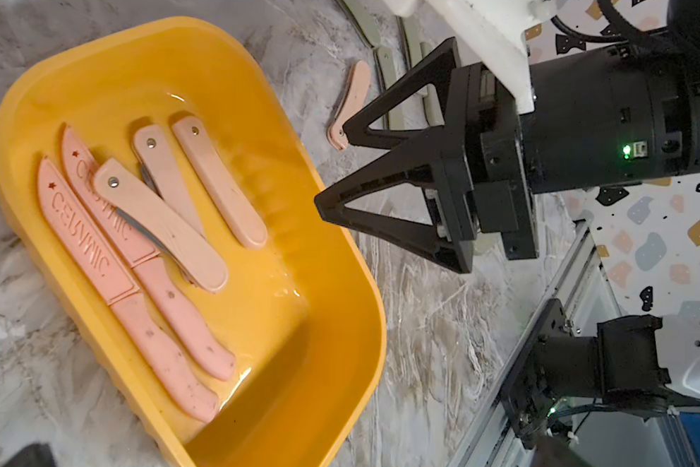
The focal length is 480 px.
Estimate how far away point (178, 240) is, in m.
0.284
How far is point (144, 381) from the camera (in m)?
0.272
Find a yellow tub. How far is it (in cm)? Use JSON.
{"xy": [297, 314], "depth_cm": 35.1}
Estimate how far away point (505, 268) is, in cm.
57.5
